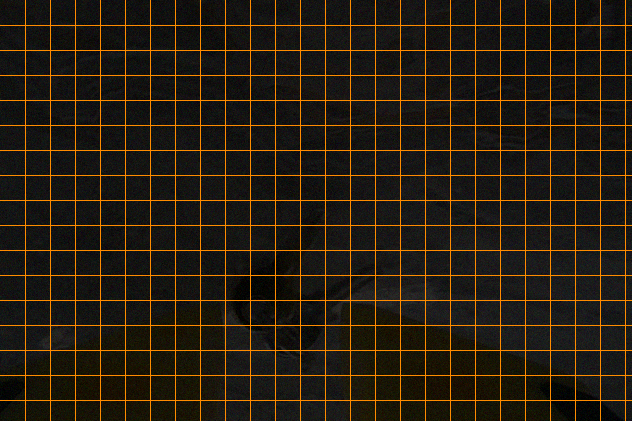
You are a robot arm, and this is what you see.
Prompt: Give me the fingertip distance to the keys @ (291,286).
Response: Around 2.2 cm to the keys @ (291,286).

